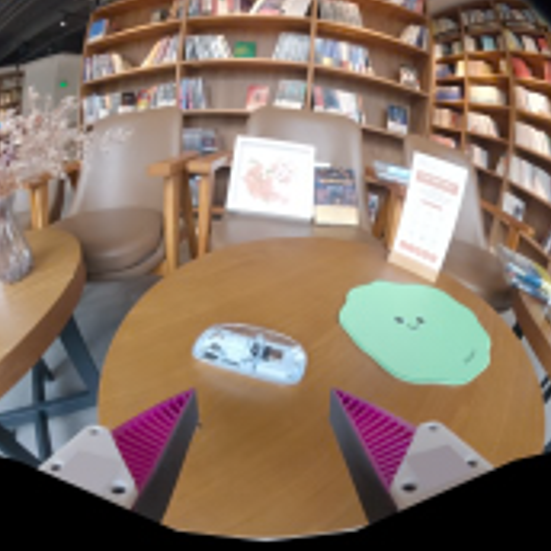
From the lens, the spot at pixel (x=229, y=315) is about 33.9 cm away.
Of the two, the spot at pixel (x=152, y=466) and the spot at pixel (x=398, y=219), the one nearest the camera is the spot at pixel (x=152, y=466).
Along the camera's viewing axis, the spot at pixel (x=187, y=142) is 173.4 cm out.
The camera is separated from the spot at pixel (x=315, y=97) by 157.2 cm.
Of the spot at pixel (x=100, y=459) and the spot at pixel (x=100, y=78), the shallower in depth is the spot at pixel (x=100, y=459).
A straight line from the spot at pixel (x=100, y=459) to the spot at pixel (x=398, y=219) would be 86.7 cm long.
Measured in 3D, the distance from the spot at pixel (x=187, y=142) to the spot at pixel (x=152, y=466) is 201.7 cm.
